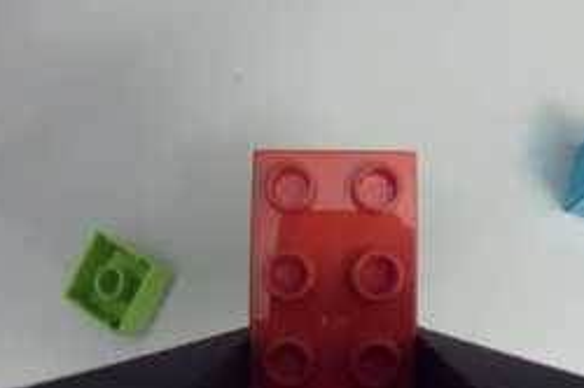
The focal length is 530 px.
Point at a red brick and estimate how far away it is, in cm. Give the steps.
Position in the image: (335, 312)
Edge pixels: (248, 313), (416, 313)
Span in pixels = 416 − 248 = 168 px
Physical span ≈ 3.1 cm
Depth = focal length × physical span ÷ span in pixels = 530 × 3.1 ÷ 168 = 9.8 cm
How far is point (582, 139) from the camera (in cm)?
20.7
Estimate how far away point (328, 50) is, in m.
0.234
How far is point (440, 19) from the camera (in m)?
0.233
